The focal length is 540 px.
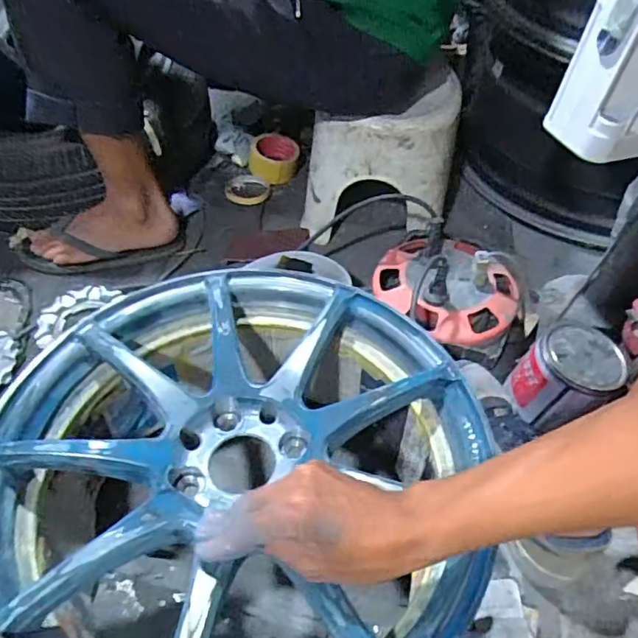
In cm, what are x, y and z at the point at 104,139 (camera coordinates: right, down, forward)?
(-28.8, -24.1, 72.1)

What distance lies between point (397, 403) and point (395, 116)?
0.45 m

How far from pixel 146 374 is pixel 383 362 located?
241 millimetres

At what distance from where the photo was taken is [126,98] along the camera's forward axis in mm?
790

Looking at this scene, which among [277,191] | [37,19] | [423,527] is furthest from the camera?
[277,191]

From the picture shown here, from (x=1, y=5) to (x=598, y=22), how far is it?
66.7 centimetres

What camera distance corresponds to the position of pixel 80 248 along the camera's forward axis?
0.81 m

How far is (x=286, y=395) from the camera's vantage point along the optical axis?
19.90 inches

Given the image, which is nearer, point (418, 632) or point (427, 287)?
point (418, 632)

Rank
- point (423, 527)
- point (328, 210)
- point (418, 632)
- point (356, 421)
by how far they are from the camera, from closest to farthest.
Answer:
point (423, 527)
point (418, 632)
point (356, 421)
point (328, 210)

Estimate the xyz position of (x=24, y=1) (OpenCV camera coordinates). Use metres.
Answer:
(-0.350, -0.377, 0.636)

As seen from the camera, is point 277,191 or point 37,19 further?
point 277,191

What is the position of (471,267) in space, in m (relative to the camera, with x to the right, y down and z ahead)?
(0.216, -0.073, 0.757)

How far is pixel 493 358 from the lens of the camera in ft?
2.36

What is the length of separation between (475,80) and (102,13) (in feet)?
2.29

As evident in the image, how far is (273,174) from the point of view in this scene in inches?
37.76

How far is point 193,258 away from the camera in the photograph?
874 millimetres

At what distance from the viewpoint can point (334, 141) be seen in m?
0.77

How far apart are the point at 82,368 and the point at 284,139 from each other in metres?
0.61

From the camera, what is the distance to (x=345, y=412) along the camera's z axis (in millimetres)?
491

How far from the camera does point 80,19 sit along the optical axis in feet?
2.21

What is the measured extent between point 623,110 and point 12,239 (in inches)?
33.70

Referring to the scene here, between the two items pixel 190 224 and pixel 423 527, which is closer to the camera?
pixel 423 527
